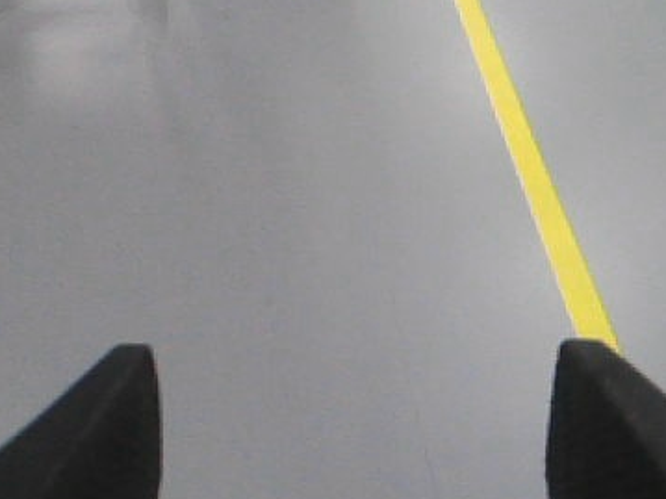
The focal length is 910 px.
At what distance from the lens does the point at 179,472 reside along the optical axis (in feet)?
4.048

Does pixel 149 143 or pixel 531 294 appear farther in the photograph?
pixel 149 143

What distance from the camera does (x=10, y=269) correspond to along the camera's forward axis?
152.1cm

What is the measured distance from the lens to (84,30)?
6.786 ft

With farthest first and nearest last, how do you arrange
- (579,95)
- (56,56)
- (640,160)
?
(56,56) → (579,95) → (640,160)

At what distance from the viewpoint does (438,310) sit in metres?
1.415

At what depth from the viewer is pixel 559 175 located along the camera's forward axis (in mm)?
1635

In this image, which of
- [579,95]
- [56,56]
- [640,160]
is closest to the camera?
[640,160]

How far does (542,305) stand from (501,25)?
0.846 m

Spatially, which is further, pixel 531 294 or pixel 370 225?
pixel 370 225

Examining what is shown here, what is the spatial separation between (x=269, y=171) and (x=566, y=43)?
749 mm

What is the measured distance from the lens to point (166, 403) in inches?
51.80

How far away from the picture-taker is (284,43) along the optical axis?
1.994 m

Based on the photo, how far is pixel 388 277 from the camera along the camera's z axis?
146.9 cm

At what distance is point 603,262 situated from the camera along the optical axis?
1476 mm

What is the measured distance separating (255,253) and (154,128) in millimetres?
419

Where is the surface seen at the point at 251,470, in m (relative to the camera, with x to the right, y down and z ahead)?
(-0.106, 0.287, 1.230)

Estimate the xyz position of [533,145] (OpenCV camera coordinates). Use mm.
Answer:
(377, -195, 1701)

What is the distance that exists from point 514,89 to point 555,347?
67.2 centimetres

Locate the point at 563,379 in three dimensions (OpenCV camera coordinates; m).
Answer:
(0.030, 0.017, 0.120)

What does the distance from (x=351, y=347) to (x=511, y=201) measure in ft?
1.396

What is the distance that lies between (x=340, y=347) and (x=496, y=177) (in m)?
0.479
